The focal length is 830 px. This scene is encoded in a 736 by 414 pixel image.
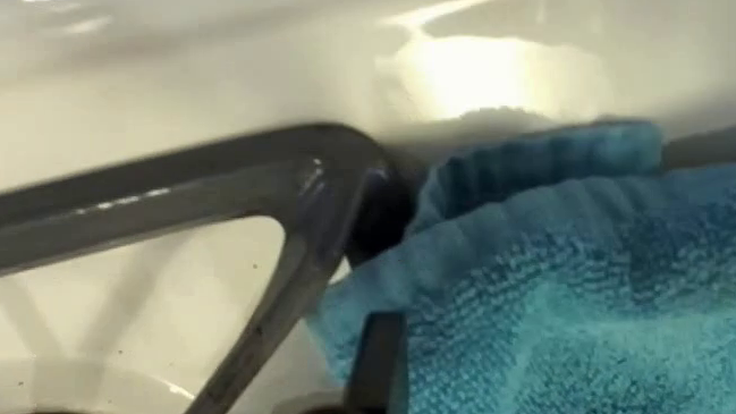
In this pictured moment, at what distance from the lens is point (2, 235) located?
0.193 m

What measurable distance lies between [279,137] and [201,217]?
0.026 meters

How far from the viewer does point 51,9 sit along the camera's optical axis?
0.169 meters

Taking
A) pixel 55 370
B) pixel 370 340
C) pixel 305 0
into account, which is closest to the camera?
pixel 370 340

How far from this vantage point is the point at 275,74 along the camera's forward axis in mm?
179

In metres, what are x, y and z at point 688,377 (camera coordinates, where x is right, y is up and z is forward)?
(0.085, -0.045, 0.211)

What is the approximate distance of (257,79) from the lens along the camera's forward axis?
0.180m

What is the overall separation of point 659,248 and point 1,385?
193 millimetres

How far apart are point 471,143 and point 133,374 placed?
13.3 centimetres

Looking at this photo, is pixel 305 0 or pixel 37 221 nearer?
pixel 305 0

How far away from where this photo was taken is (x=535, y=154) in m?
0.185

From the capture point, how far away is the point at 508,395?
18.5 centimetres

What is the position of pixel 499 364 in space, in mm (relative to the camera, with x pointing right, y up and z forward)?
(28, -33, 173)

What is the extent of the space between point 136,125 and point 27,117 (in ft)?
0.069

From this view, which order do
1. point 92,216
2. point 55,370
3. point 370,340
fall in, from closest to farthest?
point 370,340 < point 92,216 < point 55,370

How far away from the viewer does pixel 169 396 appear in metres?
0.262

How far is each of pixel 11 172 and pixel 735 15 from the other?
159 millimetres

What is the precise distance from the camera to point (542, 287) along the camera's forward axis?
16.5cm

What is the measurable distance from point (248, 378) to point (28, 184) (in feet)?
0.209

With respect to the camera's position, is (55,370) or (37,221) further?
(55,370)

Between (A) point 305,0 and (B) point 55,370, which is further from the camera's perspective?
(B) point 55,370

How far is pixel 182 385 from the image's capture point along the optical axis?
0.261 meters

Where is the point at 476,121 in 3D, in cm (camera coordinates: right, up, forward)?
(2.5, 1.9, 18.6)
